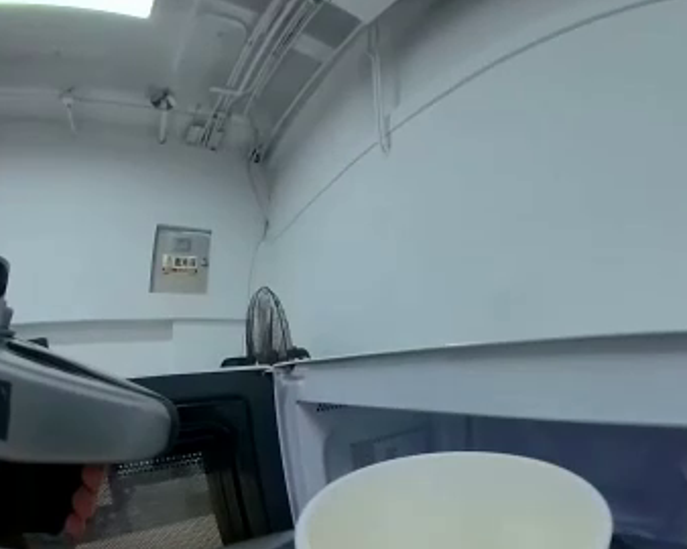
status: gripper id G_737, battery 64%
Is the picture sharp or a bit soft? a bit soft
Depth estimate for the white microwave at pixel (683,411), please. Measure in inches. Roughly 1.8 in.
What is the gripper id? G_737
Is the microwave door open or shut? open
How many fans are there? one
